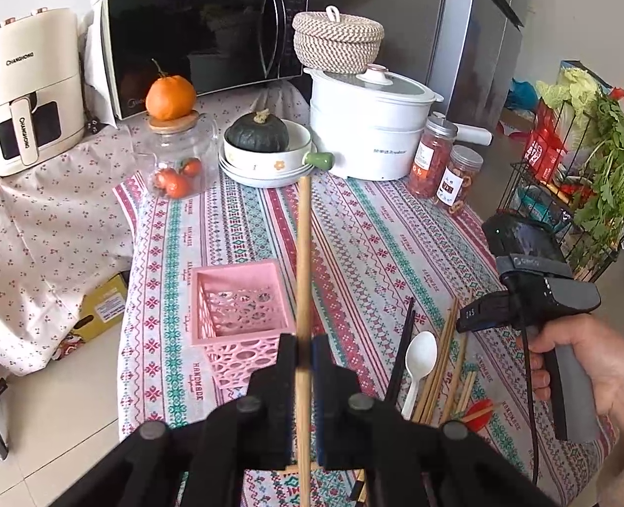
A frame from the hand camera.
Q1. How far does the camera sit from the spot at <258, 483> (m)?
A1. approx. 0.205m

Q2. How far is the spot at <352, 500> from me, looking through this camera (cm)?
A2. approx. 19.9cm

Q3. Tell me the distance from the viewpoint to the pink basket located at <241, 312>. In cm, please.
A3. approx. 29.8cm

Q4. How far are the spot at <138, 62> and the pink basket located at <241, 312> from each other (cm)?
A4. approx. 45.7cm

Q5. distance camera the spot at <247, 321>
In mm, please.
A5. approx. 311mm

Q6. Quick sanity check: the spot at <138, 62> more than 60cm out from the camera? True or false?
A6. false

